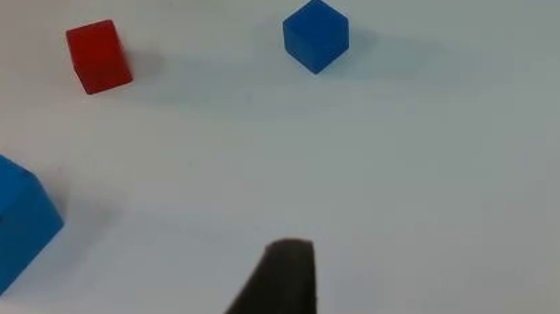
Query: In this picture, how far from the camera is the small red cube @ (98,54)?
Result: 0.482 m
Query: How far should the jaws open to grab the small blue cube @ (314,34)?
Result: 0.041 m
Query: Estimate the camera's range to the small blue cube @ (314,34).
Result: 0.487 m
